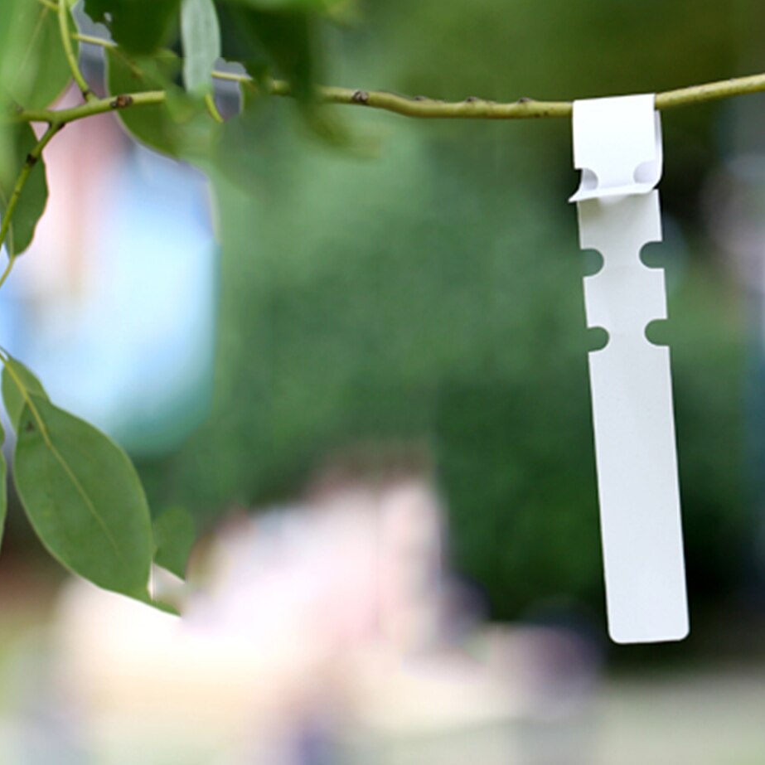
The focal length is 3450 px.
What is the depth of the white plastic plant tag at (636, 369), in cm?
87.2
